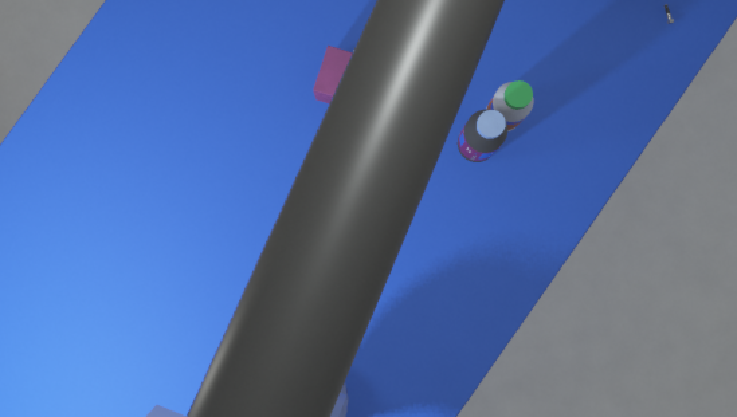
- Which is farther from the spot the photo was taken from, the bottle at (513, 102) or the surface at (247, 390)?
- the bottle at (513, 102)
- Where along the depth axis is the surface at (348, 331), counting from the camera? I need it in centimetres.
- 46.0 cm
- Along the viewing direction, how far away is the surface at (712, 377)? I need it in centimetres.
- 188.2 cm
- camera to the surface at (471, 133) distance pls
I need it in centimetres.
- 100.0 cm
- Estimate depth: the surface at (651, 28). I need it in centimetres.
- 112.1 cm
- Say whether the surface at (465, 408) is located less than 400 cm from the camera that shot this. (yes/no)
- yes
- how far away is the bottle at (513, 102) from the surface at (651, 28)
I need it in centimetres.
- 25.4 cm
